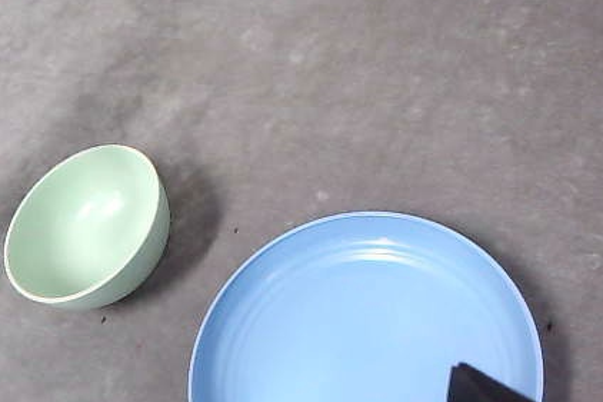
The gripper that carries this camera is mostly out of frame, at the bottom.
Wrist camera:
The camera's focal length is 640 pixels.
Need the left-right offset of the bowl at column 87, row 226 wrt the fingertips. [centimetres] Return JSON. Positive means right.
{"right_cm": -10.9}
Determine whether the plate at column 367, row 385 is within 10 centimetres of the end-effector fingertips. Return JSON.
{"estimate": false}
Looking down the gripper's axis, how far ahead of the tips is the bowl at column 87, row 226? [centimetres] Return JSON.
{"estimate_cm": 40.7}
